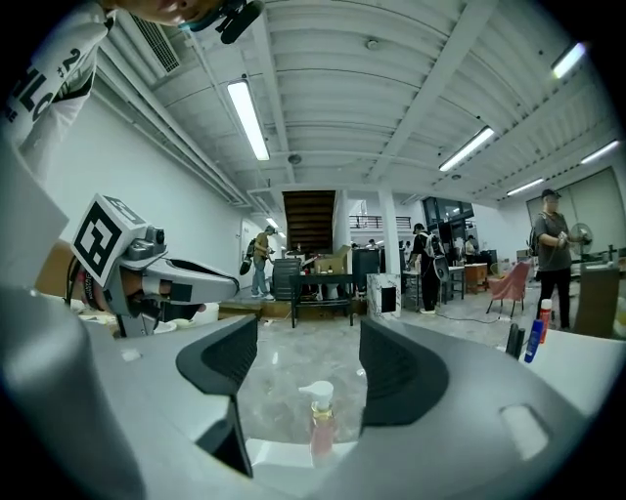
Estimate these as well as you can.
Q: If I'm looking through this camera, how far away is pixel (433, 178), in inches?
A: It's about 104.8 in away.
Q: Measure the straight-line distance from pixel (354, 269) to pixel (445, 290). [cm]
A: They're about 211.6 cm apart.
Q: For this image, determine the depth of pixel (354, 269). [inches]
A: Estimated at 117.5 in.
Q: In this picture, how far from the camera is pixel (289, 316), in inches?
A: About 100.3 in from the camera.
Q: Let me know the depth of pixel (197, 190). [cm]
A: It's roughly 213.4 cm from the lens.
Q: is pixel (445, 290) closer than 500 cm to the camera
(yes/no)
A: Yes
